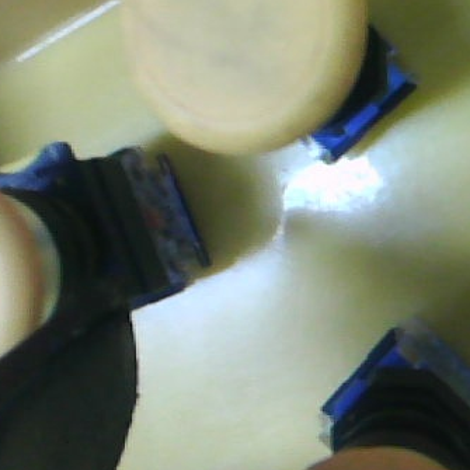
Q1. tool tip to the yellow button at 246,3, distance please
I need it in cm. Answer in JSON.
A1. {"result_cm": 5.6}

